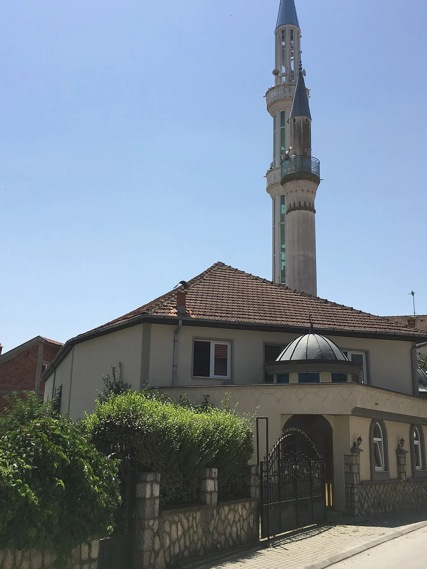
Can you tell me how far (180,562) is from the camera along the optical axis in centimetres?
1108

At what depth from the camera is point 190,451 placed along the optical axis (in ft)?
38.6

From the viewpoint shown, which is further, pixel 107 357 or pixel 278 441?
pixel 107 357

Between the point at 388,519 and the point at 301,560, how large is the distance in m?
7.36

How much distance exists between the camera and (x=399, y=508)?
20711mm

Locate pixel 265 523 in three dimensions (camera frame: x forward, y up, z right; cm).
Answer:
(1391, -503, 109)

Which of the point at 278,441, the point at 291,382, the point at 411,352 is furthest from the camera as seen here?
the point at 411,352

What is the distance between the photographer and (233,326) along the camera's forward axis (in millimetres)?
22302

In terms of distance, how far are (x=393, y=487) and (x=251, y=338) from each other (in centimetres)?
656

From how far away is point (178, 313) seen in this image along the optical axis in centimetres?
2142

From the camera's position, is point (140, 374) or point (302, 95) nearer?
point (140, 374)

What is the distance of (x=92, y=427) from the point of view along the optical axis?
1120 cm

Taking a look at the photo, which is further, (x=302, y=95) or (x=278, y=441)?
(x=302, y=95)

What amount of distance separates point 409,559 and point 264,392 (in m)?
7.10

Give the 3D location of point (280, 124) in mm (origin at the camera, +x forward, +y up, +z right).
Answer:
(72702, 18424, 7744)

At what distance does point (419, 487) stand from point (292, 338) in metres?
6.60

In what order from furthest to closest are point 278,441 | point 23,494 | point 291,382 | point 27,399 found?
point 27,399 > point 291,382 > point 278,441 > point 23,494

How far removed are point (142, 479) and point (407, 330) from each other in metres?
16.8

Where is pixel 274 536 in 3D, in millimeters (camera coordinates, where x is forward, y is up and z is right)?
(14133, -5382, 1312)

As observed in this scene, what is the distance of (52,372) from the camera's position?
35127 millimetres

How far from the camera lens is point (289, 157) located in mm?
52433

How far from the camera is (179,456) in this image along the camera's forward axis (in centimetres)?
1147

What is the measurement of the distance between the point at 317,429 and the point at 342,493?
2.61m
